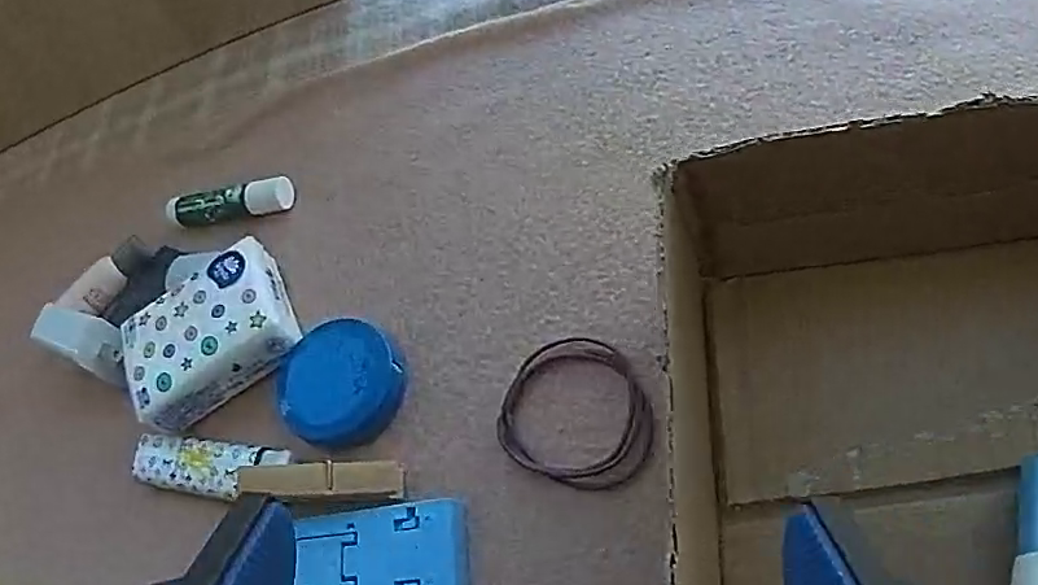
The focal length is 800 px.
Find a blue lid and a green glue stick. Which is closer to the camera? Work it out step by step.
Blue lid: at (340, 387), depth ≈ 28.5 cm
Green glue stick: at (246, 199), depth ≈ 34.9 cm
Depths: 28.5 < 34.9
Closer to the camera: blue lid
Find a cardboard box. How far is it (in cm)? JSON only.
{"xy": [916, 304], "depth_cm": 24.1}
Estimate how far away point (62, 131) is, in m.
0.471
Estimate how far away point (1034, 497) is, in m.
0.183
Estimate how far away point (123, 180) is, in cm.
41.5
